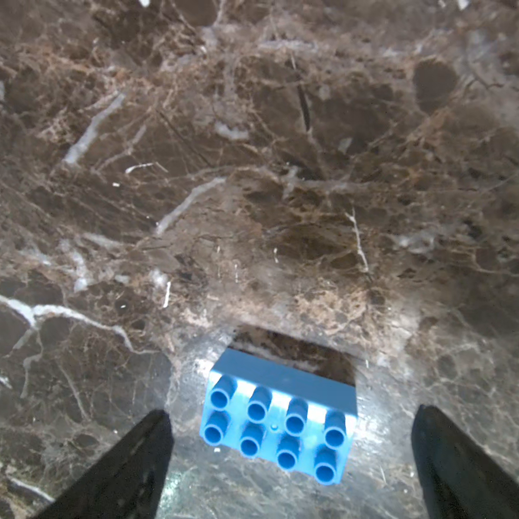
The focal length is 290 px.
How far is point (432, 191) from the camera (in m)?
0.116
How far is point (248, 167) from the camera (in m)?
0.126
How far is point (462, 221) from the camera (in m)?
0.116
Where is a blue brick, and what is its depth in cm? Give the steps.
Pixel: (279, 413)
Opposite edges: (206, 394), (352, 439)
Apparent span = sqrt((352 - 206)^2 + (439 - 394)^2) = 153 px
True span: about 6.2 cm
Depth = focal length * true span / apparent span = 290 * 6.2 / 153 = 11.8 cm
